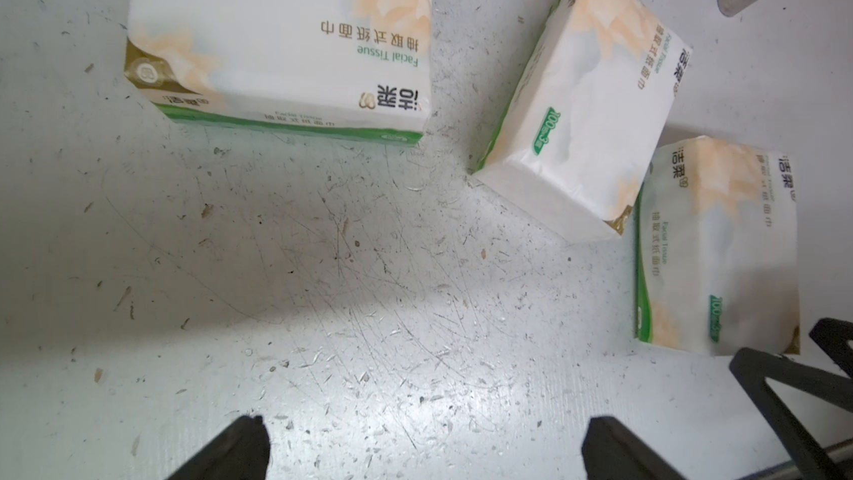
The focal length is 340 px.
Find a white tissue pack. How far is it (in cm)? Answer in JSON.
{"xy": [279, 35], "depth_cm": 15.2}
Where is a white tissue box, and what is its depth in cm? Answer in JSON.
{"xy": [718, 200], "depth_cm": 21.6}
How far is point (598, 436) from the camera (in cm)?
9.1
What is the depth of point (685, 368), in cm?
26.9
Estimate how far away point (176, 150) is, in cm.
18.7
